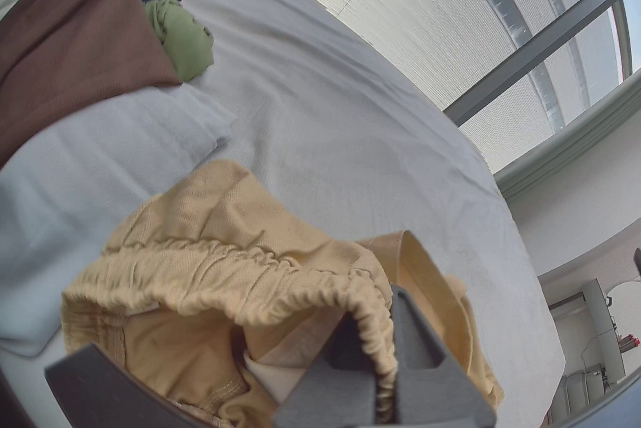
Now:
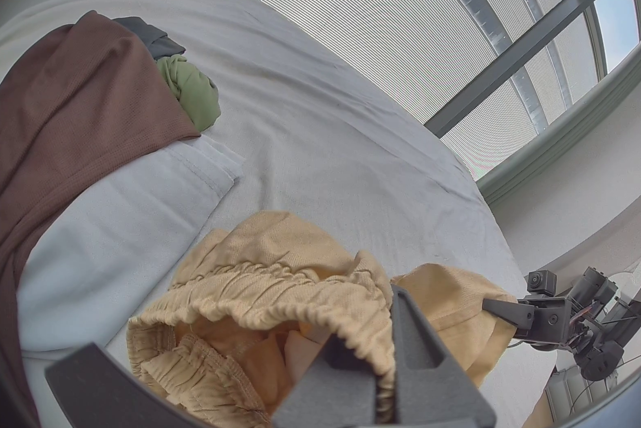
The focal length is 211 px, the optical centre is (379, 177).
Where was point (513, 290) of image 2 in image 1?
[529, 291]
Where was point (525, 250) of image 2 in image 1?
[537, 252]
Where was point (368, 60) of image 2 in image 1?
[387, 40]
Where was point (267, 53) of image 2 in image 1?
[278, 17]
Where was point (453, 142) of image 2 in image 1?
[468, 134]
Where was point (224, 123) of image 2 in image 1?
[219, 78]
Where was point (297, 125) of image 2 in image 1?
[306, 90]
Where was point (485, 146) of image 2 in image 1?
[504, 138]
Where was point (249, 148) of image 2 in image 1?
[245, 108]
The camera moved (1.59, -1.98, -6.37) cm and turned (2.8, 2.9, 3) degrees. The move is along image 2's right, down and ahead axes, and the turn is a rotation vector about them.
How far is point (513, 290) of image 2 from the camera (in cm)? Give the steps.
In image 1: (529, 291)
Lens distortion: too large to triangulate
Estimated depth ≈ 66.1 cm
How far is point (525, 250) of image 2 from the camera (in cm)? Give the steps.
In image 1: (537, 252)
Lens distortion: too large to triangulate
Estimated depth ≈ 160.6 cm
